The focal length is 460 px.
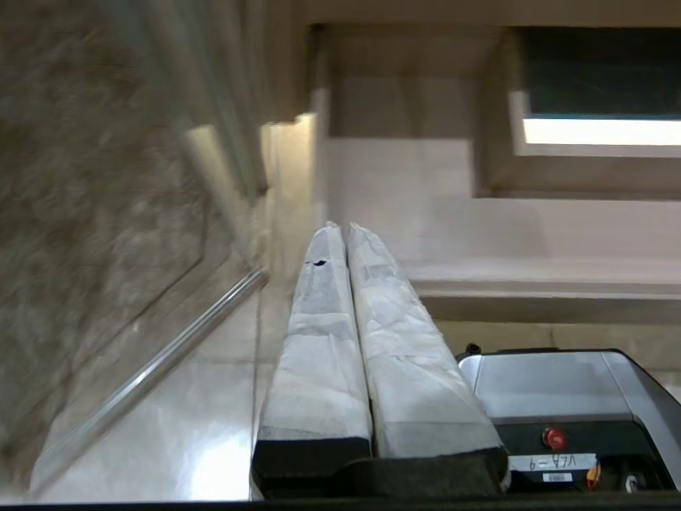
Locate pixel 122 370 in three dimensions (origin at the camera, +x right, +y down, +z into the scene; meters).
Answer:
(-0.420, 0.221, 0.834)

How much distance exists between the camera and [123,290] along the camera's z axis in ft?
2.875

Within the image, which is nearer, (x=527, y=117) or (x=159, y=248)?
(x=527, y=117)

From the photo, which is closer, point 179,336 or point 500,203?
point 500,203

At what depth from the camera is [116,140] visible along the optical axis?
96.5cm

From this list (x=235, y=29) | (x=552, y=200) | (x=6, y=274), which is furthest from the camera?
(x=6, y=274)

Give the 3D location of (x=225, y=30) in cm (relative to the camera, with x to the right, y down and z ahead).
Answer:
(-12.9, -24.8, 49.8)

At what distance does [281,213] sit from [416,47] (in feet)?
1.406

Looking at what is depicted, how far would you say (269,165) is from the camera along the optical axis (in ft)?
2.916

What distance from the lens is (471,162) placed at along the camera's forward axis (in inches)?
29.24

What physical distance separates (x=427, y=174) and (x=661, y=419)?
486 mm

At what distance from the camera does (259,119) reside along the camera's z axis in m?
0.703

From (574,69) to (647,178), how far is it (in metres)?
0.261

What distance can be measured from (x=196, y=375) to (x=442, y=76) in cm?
70.1

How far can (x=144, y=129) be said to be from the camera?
3.201ft

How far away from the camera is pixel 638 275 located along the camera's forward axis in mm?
721

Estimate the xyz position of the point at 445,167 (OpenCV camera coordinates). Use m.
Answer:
(0.161, -0.136, 0.737)

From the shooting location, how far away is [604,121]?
32.48 inches

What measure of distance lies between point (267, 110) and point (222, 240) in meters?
0.308

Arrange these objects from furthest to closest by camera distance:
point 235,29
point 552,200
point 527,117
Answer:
point 552,200 → point 527,117 → point 235,29

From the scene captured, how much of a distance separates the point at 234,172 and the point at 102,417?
0.515 m

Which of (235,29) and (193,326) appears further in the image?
(193,326)

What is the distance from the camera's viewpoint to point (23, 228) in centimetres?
89.6
